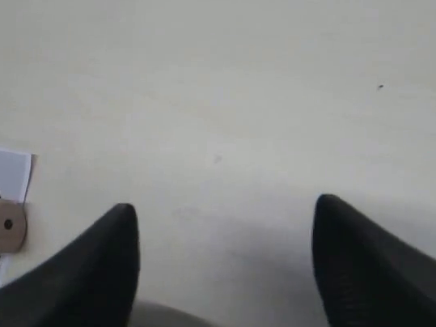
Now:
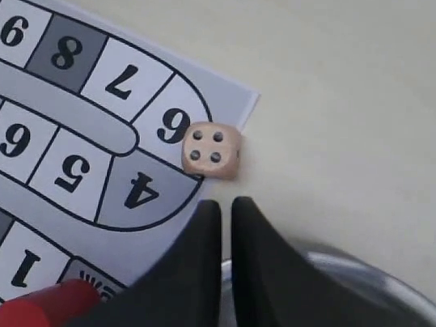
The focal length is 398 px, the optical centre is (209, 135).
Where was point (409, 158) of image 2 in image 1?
[175, 174]
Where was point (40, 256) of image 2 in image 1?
out of view
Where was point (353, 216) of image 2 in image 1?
hidden
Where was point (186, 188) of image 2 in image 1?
out of view
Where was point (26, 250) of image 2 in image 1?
out of view
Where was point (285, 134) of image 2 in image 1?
[64, 187]
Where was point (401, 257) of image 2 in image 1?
[187, 284]
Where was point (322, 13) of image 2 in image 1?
[76, 57]
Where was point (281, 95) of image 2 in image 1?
[54, 149]
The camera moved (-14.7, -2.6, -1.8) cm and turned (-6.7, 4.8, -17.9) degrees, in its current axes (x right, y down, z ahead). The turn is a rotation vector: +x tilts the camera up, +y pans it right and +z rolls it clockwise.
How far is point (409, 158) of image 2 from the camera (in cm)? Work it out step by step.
Match in image 1: (175, 174)
Lens distortion: small
Without the rotation = (175, 174) rotated by (6.7, -4.8, 17.9) degrees = (139, 111)
Disparity in x = 139 − 409 = -270 px
Pixels from centre = 139 − 209 = -70 px
Depth = (focal length × move right − pixels from centre × move ahead) ÷ disparity = (398 × (-14.7) − (-70) × (-1.8)) ÷ (-270) = (-5850.6 − 126) ÷ (-270) = -5976.6 ÷ (-270) = 22.1 cm
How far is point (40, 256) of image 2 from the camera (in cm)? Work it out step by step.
Match in image 1: out of view, so can't triangulate
Depth by eye ≈ 25.0 cm
